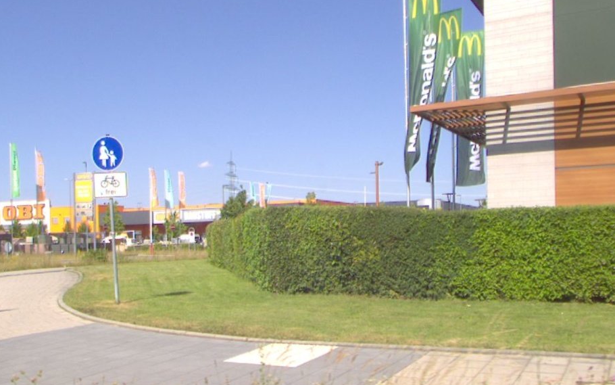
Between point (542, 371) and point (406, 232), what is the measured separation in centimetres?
554

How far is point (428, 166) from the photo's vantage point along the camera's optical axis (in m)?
27.4

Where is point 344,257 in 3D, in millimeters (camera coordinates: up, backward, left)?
(-1169, -12389, -672)

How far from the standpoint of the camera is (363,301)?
37.6ft

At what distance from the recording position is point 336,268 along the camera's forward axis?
40.9ft

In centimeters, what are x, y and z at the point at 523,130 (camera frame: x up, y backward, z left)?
(141, -1655, -520)

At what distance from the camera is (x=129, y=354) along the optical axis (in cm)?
754

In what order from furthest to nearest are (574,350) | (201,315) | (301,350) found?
(201,315) → (301,350) → (574,350)

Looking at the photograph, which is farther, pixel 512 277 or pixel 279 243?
pixel 279 243

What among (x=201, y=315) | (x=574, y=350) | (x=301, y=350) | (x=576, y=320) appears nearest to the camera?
(x=574, y=350)

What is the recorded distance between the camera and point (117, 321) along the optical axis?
9.76 meters

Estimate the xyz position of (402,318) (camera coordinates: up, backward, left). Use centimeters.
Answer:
(-173, -944, -135)

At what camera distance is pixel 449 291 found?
11291mm

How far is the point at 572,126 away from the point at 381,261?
687cm

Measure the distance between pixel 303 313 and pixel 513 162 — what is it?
28.2ft

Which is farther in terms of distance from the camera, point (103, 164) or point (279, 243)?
point (279, 243)

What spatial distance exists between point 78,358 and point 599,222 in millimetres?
7568

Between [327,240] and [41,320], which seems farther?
[327,240]

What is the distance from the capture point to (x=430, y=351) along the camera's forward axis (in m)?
7.16

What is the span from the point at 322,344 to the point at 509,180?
10.3 m

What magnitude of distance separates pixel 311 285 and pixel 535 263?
13.7ft

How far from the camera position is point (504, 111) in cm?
1676

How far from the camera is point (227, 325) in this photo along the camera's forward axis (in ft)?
29.3
